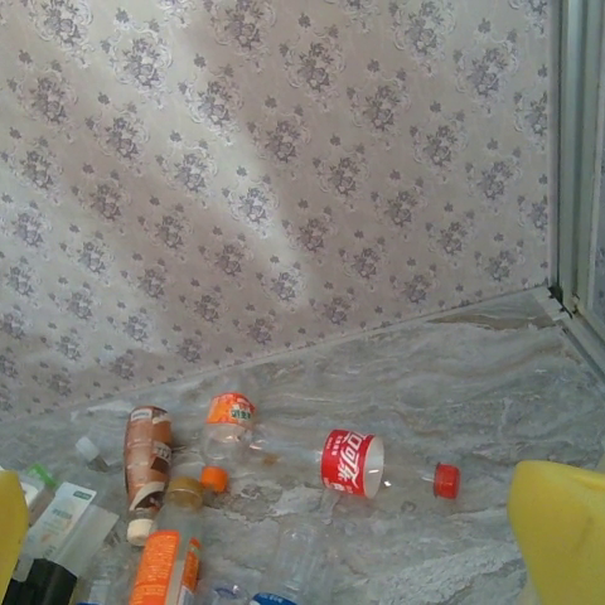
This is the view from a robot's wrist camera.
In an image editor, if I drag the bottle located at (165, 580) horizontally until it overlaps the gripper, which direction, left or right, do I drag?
Right.
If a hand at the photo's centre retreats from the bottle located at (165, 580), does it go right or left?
Right.
